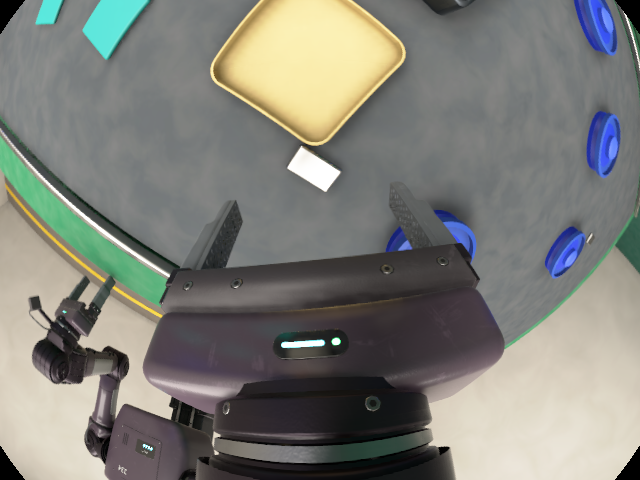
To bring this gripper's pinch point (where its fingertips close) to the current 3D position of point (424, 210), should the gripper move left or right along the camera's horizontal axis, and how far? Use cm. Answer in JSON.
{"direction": "right", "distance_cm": 6.4}

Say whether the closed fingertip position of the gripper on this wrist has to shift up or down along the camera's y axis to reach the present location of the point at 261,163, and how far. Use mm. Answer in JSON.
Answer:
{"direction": "up", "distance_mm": 50}

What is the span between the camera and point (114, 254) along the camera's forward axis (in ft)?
0.96

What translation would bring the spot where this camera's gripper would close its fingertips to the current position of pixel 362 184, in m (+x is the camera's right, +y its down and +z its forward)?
(0.050, -0.031, 0.074)

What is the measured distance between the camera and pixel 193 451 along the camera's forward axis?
1.065 ft

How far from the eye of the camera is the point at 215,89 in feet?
0.55

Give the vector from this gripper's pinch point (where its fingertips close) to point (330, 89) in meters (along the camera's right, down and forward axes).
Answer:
(0.014, -0.107, 0.013)

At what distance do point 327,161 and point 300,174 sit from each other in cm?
2.9

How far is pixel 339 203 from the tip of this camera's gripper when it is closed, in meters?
0.09

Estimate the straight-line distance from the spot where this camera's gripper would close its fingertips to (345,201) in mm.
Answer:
93

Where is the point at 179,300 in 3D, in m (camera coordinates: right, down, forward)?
(-0.050, 0.021, 0.069)

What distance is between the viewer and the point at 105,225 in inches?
9.37

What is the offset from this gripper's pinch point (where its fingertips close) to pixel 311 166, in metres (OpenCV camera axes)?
(-0.004, -0.044, 0.053)

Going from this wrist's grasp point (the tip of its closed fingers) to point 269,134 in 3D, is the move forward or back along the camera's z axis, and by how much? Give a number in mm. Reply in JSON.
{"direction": "forward", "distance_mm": 39}

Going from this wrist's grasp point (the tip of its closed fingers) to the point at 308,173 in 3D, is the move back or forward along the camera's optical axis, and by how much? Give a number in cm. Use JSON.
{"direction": "forward", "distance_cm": 5.7}

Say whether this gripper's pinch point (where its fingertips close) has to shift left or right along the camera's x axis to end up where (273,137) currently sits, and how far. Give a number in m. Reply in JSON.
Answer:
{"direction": "left", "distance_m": 0.040}

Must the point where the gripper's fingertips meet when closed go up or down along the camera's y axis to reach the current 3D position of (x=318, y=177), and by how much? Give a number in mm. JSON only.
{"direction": "up", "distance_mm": 34}

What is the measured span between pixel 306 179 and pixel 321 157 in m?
0.03

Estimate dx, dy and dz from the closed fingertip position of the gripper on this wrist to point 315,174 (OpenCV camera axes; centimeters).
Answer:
(0.0, -3.7, 5.8)

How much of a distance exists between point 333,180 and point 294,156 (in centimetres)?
4.6
